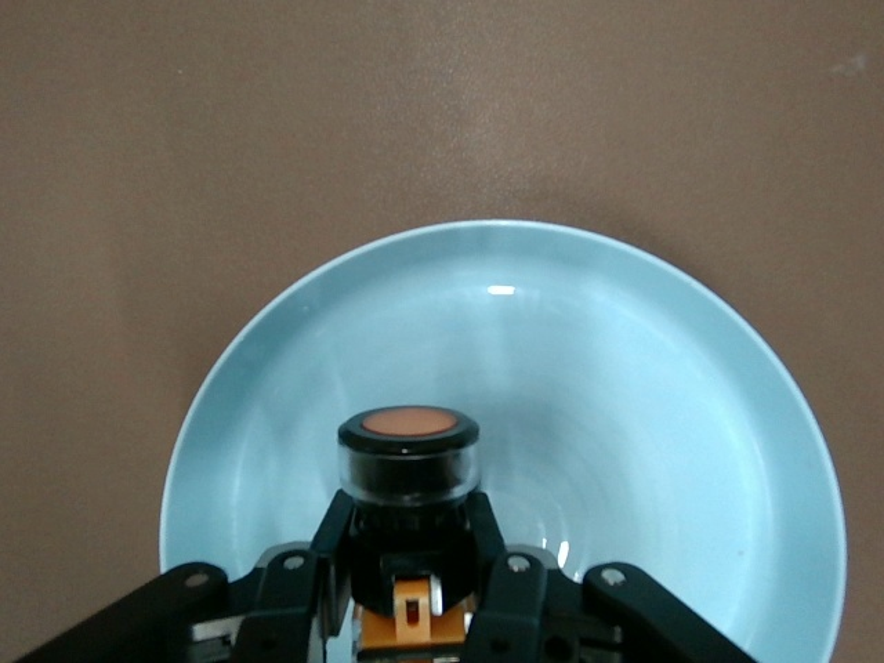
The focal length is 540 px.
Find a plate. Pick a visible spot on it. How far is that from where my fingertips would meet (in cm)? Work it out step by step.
Where the fingertips would meet: at (412, 539), depth ≈ 16.4 cm
Plate: at (652, 441), depth ≈ 15.7 cm
Ahead = object depth - fingertip depth = 15.7 - 16.4 = -0.7 cm
Right of the fingertips ≈ 7.1 cm
Down from the fingertips ≈ -3.2 cm
Straight-line distance = √(ahead² + right² + down²) = √((-0.7)² + 7.1² + (-3.2)²) = 7.8 cm
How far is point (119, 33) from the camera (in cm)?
15.9
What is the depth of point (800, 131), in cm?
15.4
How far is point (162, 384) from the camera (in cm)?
16.6
